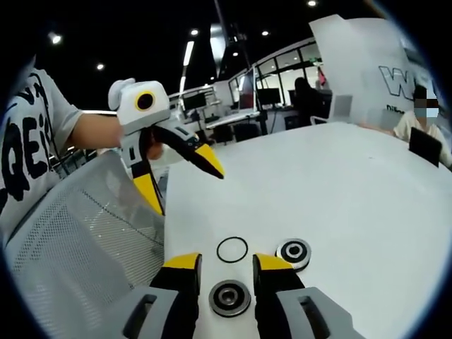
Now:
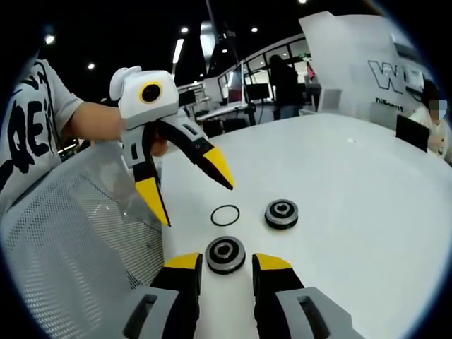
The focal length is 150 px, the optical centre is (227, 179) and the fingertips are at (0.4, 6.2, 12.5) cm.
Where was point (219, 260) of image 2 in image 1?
[224, 307]
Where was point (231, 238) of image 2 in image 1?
[236, 283]
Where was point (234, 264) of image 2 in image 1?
[239, 310]
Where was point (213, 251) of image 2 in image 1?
[217, 296]
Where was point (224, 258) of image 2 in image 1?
[229, 305]
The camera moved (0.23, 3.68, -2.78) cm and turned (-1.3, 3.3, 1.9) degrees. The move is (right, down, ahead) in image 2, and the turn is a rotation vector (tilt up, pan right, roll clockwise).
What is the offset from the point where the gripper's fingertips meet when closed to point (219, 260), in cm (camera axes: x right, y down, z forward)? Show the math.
Match in image 1: (224, 307)
Lens distortion: too large to triangulate
Estimated depth ≈ 13.3 cm
Right of the camera ≈ -0.8 cm
Down from the camera ≈ 8.1 cm
From the fingertips = (right, down, depth) − fingertips = (-0.8, 8.1, 13.3) − (0.4, 6.2, 12.5) = (-1.2, 1.9, 0.8) cm
If I closed now, would that point be between the fingertips? no
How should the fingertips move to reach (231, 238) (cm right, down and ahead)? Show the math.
Match in image 1: (236, 283)
Lens distortion: too large to triangulate
Estimated depth ≈ 15.6 cm
Right of the camera ≈ 0.4 cm
Down from the camera ≈ 6.4 cm
From the fingertips = (right, down, depth) − fingertips = (0.4, 6.4, 15.6) − (0.4, 6.2, 12.5) = (0.0, 0.2, 3.1) cm
If I closed now, would that point be between the fingertips? no
